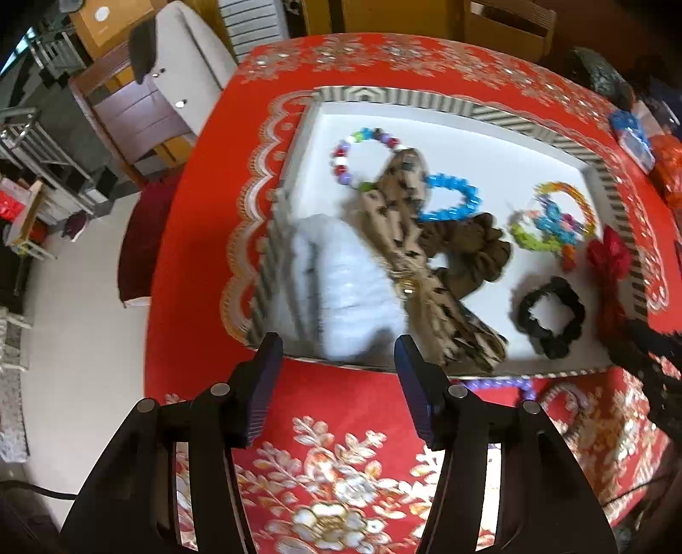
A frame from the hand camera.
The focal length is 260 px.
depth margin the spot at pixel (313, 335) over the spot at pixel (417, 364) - 4 centimeters
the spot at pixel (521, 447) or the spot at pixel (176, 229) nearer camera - the spot at pixel (521, 447)
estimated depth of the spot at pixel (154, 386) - 16 centimeters
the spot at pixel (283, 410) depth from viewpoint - 15 centimeters
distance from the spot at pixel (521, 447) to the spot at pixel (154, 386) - 23 centimeters
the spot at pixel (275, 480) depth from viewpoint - 13 centimeters
